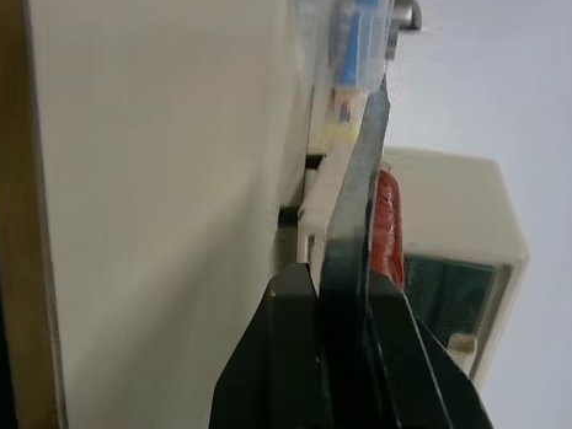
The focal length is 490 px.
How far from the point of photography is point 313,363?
61mm

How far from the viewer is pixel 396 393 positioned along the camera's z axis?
5.8 centimetres

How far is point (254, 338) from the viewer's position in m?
0.069

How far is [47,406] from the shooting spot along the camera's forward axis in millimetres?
73

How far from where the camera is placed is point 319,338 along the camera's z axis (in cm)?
6.6

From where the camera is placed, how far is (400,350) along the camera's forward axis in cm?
6.3

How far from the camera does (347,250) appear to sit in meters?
0.072

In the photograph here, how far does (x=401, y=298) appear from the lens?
0.072 m

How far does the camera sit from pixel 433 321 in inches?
14.99
